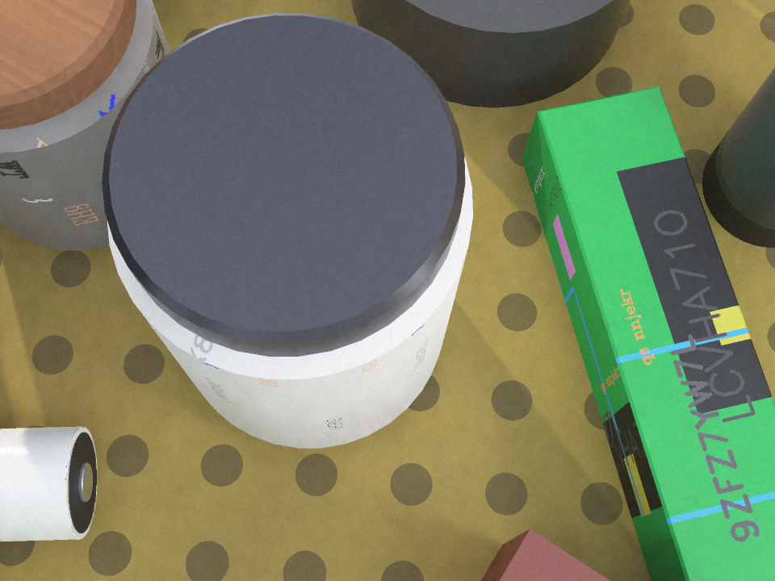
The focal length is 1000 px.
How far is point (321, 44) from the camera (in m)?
0.226
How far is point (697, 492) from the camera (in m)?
0.279
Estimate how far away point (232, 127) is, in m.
0.219
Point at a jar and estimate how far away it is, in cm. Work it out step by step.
Location: (291, 222)
Endpoints: (154, 330), (450, 110)
Span in pixels = √((450 − 154)² + (330 − 110)²) = 369 px
Actual span ≈ 8.3 cm
Depth = focal length × actual span / span in pixels = 1000 × 8.3 / 369 = 22.5 cm
